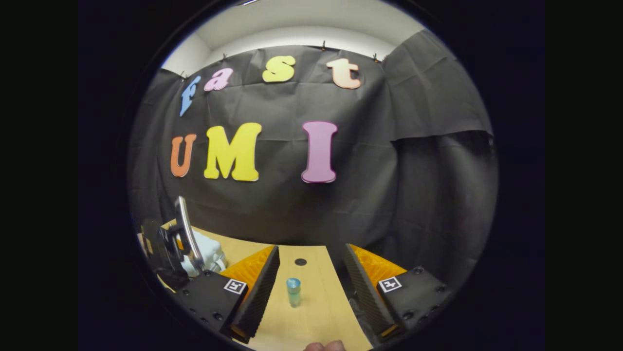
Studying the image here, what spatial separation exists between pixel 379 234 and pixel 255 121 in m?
0.967

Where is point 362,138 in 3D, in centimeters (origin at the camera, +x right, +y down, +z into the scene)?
(27.1, -29.9, 73.8)

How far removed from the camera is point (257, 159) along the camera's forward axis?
28.79 inches

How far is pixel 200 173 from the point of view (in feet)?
2.341

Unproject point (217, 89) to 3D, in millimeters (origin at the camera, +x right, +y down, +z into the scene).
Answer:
(-516, -646, 615)

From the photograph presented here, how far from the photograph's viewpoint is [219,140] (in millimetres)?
695

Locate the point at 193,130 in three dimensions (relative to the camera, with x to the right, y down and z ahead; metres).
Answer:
(-0.646, -0.376, 0.658)

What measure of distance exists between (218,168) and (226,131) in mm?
218

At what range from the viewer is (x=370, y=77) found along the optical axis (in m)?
0.663

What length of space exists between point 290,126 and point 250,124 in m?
0.202

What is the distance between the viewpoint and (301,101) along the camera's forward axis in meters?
0.686

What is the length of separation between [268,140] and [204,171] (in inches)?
15.46

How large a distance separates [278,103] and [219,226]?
2.684 feet

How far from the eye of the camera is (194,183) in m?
0.720

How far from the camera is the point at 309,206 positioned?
30.84 inches

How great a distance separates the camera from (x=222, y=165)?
0.720 meters

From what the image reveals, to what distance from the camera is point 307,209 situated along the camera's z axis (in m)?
0.785

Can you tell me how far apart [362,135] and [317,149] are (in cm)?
25.2
